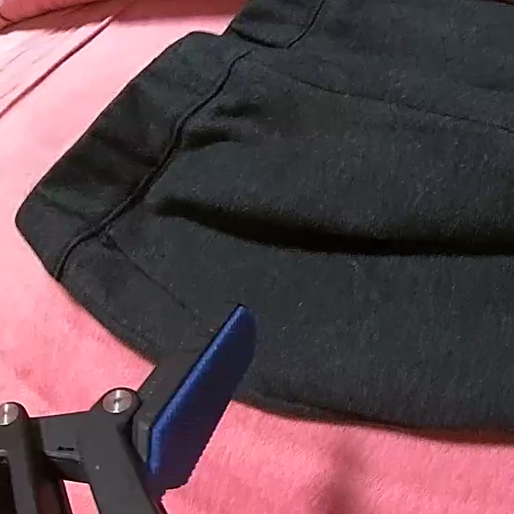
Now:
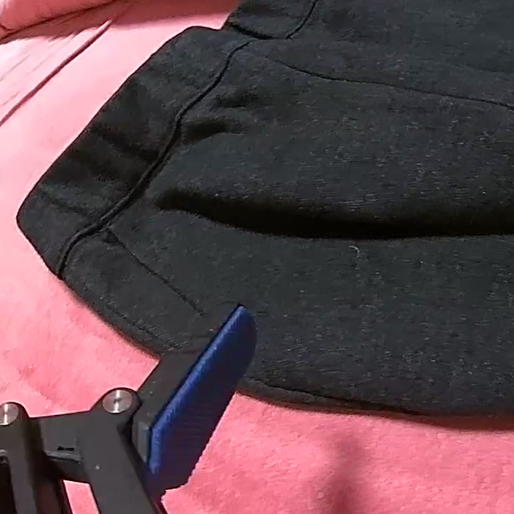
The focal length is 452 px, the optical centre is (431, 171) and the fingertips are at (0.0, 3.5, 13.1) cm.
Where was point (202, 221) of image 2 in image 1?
[201, 230]
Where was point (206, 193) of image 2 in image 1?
[205, 203]
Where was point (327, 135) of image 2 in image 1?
[328, 150]
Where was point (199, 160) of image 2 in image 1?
[198, 169]
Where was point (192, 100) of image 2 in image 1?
[193, 107]
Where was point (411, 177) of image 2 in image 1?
[411, 197]
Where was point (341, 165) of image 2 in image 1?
[341, 181]
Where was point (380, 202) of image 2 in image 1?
[380, 220]
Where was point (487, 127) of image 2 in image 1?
[487, 151]
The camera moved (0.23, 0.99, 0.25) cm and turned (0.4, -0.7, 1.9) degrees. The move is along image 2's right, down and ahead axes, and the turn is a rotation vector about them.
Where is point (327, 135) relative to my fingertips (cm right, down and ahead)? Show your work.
In image 1: (328, 150)
Lens distortion: small
Without the rotation = (328, 150) rotated by (-0.4, 0.7, -1.9) degrees = (333, 157)
Shift in y = 157 − 135 = 22 px
Pixels from centre = 157 − 171 = -14 px
Depth = (focal length × move down − pixels from centre × move ahead) ÷ shift = (452 × 0.99 − (-14) × 0.25) ÷ 22 = (447.48 − (-3.5)) ÷ 22 = 450.98 ÷ 22 = 20.5 cm
Right of the camera = (x − centre x) × depth ÷ focal length = (327 − 431) × 20.5 ÷ 452 = -4.7 cm
Down from the camera = (y − centre y) × depth ÷ focal length = (135 − 171) × 20.5 ÷ 452 = -1.6 cm
Offset = (right, down, depth) − fingertips = (-4.7, -1.6, 20.5) − (0.0, 3.5, 13.1) = (-4.7, -5.1, 7.4) cm
Between the fingers? no
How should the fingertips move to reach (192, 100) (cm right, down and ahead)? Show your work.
In image 1: (193, 107)
Lens distortion: too large to triangulate
Depth by eye ≈ 22.4 cm
Right of the camera ≈ -13.3 cm
Down from the camera ≈ -4.0 cm
Offset = (right, down, depth) − fingertips = (-13.3, -4.0, 22.4) − (0.0, 3.5, 13.1) = (-13.3, -7.5, 9.3) cm
Between the fingers? no
